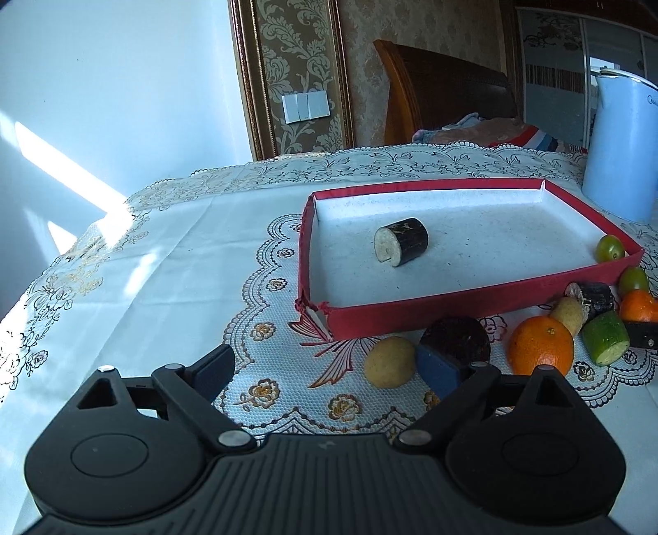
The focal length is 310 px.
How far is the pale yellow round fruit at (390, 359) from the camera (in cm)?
17.0
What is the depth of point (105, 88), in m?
0.519
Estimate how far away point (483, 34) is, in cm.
154.8
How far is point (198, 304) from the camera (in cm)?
24.2
